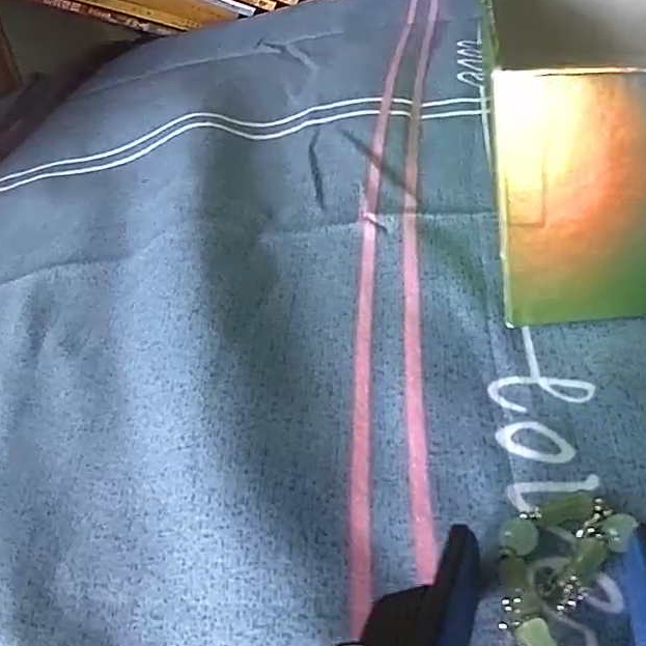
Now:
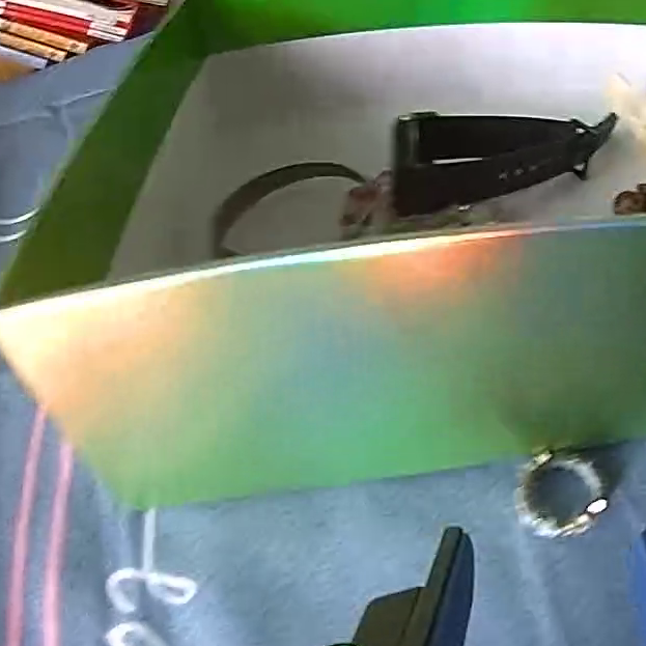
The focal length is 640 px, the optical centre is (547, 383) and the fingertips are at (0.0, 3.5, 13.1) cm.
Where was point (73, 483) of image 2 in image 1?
[425, 308]
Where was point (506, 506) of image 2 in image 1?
out of view
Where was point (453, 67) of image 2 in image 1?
out of view
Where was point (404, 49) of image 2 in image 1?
out of view
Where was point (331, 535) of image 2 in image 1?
out of view
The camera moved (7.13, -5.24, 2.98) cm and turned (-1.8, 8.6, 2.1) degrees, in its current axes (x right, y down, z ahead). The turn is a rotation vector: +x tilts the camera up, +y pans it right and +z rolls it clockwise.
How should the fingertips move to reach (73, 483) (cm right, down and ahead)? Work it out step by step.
In image 1: (425, 308)
Lens distortion: too large to triangulate
Estimated depth ≈ 14.2 cm
Right of the camera ≈ -13.4 cm
Down from the camera ≈ 2.8 cm
From the fingertips = (right, down, depth) - fingertips = (-13.4, 2.8, 14.2) - (0.0, 3.5, 13.1) = (-13.4, -0.7, 1.1) cm
Would closing now pinch that exact spot? no
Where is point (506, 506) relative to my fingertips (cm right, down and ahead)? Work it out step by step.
In image 1: out of view, so can't triangulate
Estimated depth ≈ 15.3 cm
Right of the camera = (x - centre x) * depth / focal length = (506 - 547) * 15.3 / 640 = -1.0 cm
Down from the camera = (y - centre y) * depth / focal length = (506 - 383) * 15.3 / 640 = 2.9 cm
From the fingertips = (right, down, depth) - fingertips = (-1.0, 2.9, 15.3) - (0.0, 3.5, 13.1) = (-1.0, -0.6, 2.2) cm
Would closing now pinch that exact spot? no
